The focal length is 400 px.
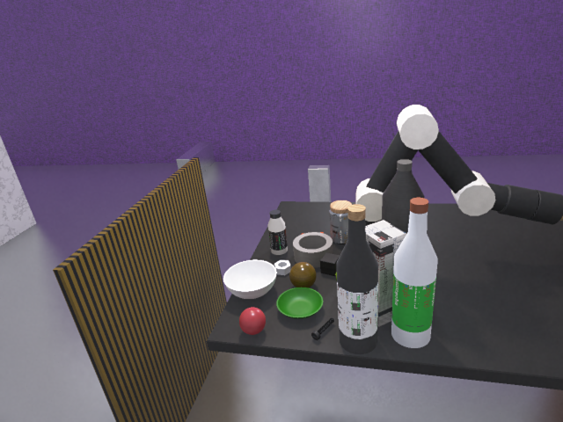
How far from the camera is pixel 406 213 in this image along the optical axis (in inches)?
32.81

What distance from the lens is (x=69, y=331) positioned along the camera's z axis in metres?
1.89

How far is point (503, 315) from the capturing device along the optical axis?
83.8 cm

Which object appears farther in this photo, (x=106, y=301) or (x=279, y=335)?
(x=106, y=301)

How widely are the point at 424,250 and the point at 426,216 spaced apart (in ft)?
0.20

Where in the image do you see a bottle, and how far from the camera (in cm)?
(277,233), 110.0 cm

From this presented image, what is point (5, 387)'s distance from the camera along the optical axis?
1617 mm

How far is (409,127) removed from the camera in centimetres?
86.5

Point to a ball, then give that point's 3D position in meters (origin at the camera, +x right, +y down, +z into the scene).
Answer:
[252,321], at (-0.061, 0.229, 0.825)

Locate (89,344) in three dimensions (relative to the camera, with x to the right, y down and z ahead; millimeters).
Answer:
(-451, 313, 934)

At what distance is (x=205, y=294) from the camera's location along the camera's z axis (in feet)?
5.06

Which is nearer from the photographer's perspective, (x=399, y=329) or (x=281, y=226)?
(x=399, y=329)

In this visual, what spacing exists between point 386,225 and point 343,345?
25.6cm

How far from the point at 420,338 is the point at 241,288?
0.44m

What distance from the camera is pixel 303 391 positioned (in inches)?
57.70

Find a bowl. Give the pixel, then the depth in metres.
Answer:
(250,279), 1.023 metres

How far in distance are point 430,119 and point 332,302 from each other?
46.2 cm

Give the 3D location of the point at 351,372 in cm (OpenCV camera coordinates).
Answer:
(26.8, 61.8, 152.3)

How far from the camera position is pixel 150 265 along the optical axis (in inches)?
46.14

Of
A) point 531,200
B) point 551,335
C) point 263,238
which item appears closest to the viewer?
point 551,335
